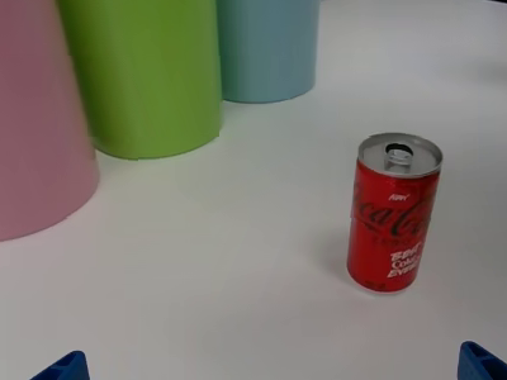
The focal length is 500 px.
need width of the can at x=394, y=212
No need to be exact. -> 5cm
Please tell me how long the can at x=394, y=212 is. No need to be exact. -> 11cm
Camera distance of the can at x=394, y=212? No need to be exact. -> 31cm
